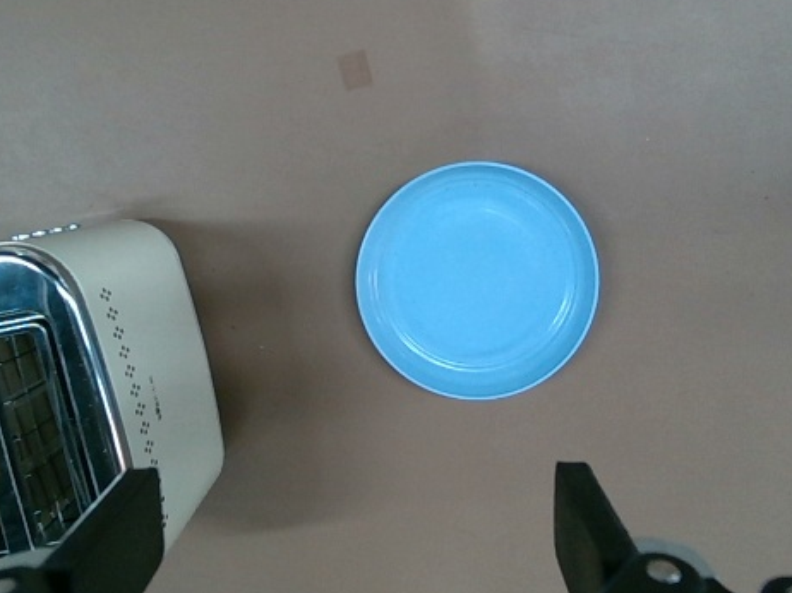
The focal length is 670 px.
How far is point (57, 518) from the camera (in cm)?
41.9
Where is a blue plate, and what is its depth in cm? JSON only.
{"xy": [477, 259], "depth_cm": 55.7}
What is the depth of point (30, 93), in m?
0.562
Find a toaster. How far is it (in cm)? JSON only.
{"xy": [69, 328], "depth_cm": 39.5}
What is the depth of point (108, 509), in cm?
12.8
